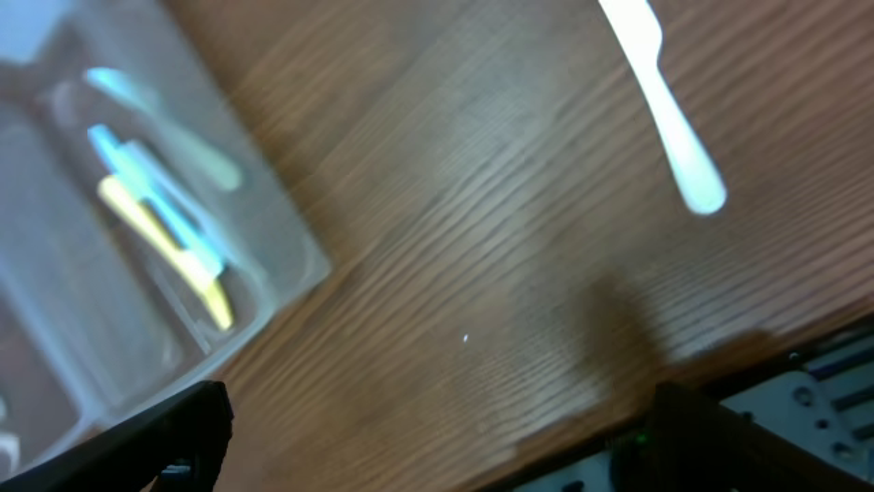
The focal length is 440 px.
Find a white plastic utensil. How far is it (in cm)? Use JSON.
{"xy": [632, 19], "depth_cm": 26.3}
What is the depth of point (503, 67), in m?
0.289
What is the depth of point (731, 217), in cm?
26.7
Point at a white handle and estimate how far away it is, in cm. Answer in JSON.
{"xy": [697, 172], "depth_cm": 26.7}
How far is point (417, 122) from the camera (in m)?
0.312
